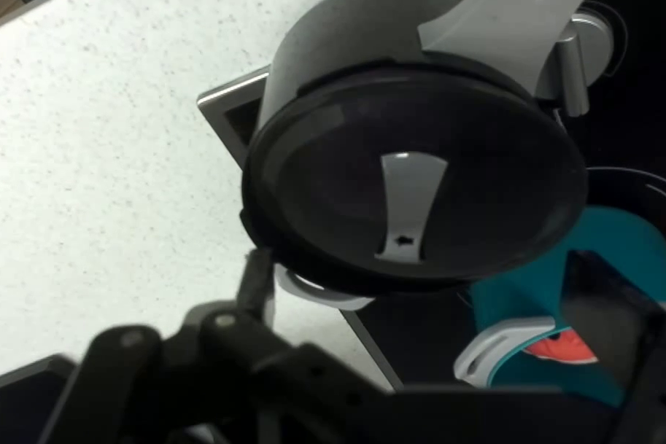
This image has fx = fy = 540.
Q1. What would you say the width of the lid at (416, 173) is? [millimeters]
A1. 110mm.

